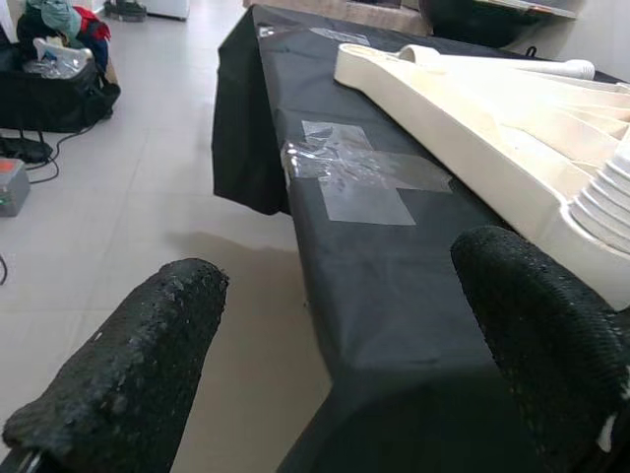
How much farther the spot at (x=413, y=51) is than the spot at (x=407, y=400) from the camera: 0.249m.
